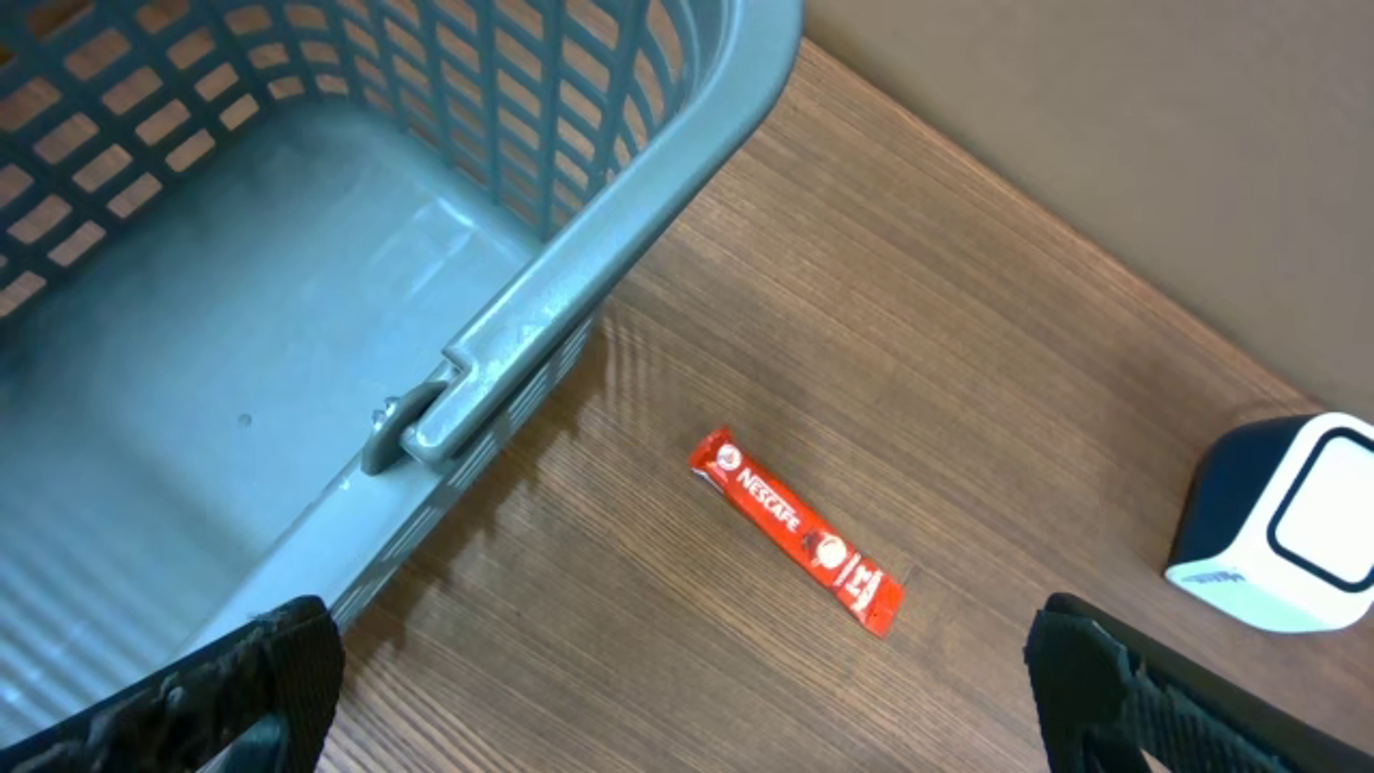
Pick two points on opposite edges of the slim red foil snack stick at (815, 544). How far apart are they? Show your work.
Actual size ≈ 15.7 cm
Endpoints: (702, 441), (894, 616)
Size in the image = √((894 − 702)² + (616 − 441)²) = 260 px
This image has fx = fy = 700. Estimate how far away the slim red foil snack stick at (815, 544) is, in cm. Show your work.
Depth = focal length × actual size / size in the image = 700 × 15.7 / 260 = 42.3 cm
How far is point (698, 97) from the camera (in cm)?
16.3
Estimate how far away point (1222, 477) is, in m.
0.449
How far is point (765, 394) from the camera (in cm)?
44.7
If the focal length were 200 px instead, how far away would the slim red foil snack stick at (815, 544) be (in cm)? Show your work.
Depth = focal length × actual size / size in the image = 200 × 15.7 / 260 = 12.1 cm
